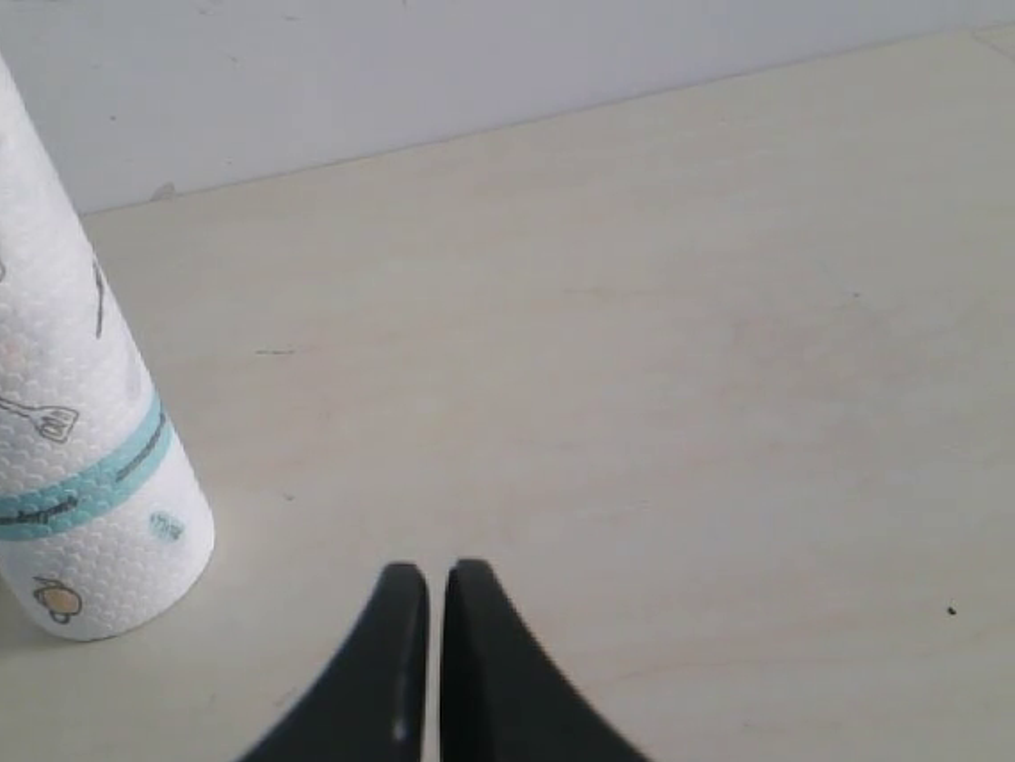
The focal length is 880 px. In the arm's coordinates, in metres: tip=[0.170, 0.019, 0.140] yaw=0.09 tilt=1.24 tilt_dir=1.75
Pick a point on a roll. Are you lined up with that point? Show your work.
Roll: pixel (27, 356)
Spot straight below the gripper: below the image
Gap right in the image ~ -0.138 m
Gap up in the image ~ 0.145 m
Image right, in the arm's axes = (cos(yaw), sin(yaw)) = (cos(0.09), sin(0.09)) = (0.996, 0.090)
Image up, in the arm's axes = (-sin(yaw), cos(yaw)) = (-0.090, 0.996)
Move = gap right * image right + gap up * image up = -0.138 * (0.996, 0.090) + 0.145 * (-0.090, 0.996) = (-0.150, 0.132) m
Target = tip + move = (0.170, 0.019) + (-0.150, 0.132) = (0.020, 0.151) m
Distance to move = sqrt((-0.150)**2 + 0.132**2) = 0.200 m
Lined up (within 0.02 m)? 0.200 >= 0.02, so no
